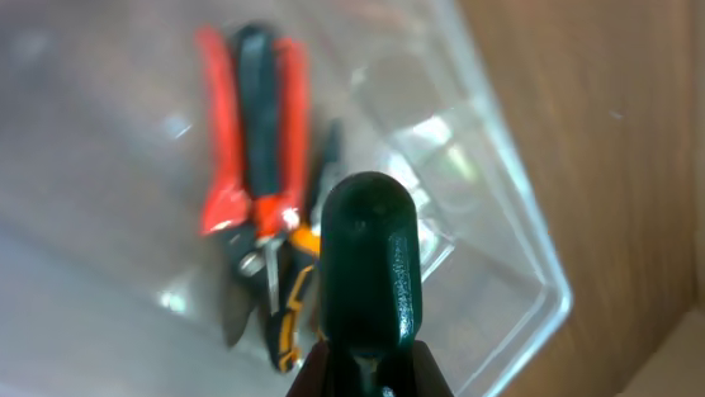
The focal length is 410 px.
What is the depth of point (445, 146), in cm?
28.3
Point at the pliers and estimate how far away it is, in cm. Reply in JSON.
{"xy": [255, 71], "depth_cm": 17.8}
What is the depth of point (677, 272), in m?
0.64
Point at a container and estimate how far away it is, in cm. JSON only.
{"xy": [103, 365], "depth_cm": 22.1}
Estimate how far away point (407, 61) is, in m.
0.24
